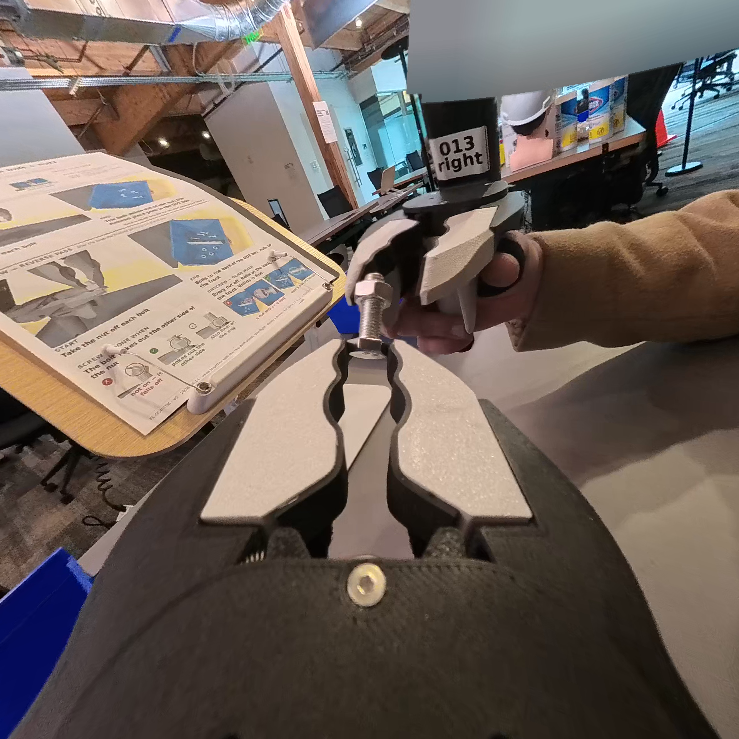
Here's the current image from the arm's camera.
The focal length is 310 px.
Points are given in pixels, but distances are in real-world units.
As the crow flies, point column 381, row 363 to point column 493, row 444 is 45.8 centimetres.
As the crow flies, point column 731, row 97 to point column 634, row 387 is 689.6 centimetres.
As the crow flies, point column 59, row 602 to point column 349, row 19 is 511.6 centimetres.
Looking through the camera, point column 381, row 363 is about 53.5 centimetres away.
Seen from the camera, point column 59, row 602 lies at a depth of 27.4 centimetres.
